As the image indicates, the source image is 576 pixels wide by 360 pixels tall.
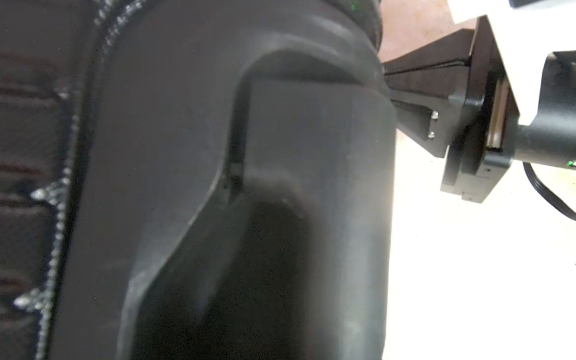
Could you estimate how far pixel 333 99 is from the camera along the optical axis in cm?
6.6

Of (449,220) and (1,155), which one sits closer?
(1,155)

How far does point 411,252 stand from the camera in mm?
276

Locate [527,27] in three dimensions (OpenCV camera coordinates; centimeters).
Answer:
(8.8, -5.2, 11.0)

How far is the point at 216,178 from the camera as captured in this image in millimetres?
67

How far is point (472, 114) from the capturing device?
0.156 m

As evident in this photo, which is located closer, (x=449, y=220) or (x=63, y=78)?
(x=63, y=78)

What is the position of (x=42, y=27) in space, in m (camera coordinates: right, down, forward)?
(-0.047, -0.028, 0.070)

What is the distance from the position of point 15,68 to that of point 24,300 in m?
0.042

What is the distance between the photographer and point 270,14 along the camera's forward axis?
68 mm

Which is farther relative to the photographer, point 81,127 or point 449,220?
point 449,220

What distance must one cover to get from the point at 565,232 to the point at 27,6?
15.85 inches

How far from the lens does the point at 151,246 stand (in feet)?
0.211

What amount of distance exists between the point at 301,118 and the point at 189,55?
25 mm

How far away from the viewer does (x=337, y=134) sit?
64 millimetres

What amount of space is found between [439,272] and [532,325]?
0.106m

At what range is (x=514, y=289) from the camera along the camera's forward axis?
0.900ft

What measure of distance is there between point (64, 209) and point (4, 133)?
0.017m

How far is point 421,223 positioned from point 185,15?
0.266 m

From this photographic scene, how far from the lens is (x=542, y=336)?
10.55 inches

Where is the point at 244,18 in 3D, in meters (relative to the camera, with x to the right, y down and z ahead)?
(-0.008, -0.031, 0.068)
